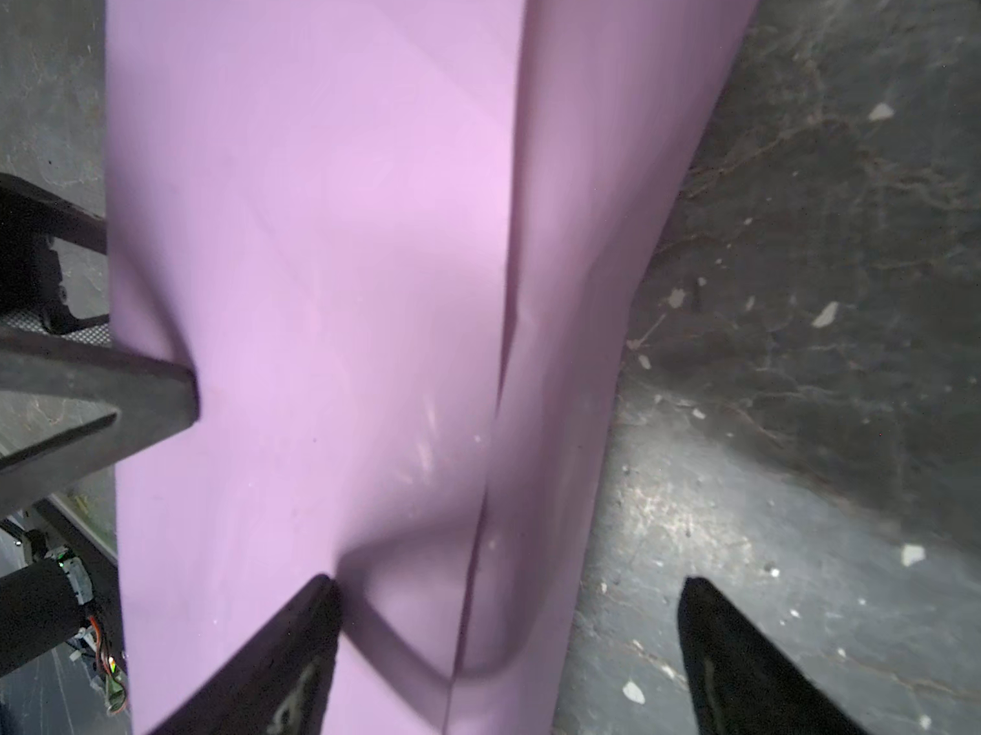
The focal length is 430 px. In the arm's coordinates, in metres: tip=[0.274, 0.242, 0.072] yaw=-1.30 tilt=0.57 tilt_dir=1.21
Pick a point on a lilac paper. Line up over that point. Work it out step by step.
Lilac paper: at (385, 232)
Going straight down, the gripper lands at: (590, 480)
Offset right in the image ≈ -0.006 m
Offset up in the image ≈ 0.070 m
Image right, in the arm's axes = (cos(yaw), sin(yaw)) = (cos(-1.30), sin(-1.30)) = (0.267, -0.964)
Image up, in the arm's axes = (-sin(yaw), cos(yaw)) = (0.964, 0.267)
Move = offset right * image right + offset up * image up = -0.006 * (0.267, -0.964) + 0.070 * (0.964, 0.267) = (0.066, 0.024) m
Target = tip + move = (0.274, 0.242) + (0.066, 0.024) = (0.340, 0.266) m
Distance to move = sqrt(0.066^2 + 0.024^2) = 0.070 m
Already lined up (within 0.02 m)? 0.070 >= 0.02, so no
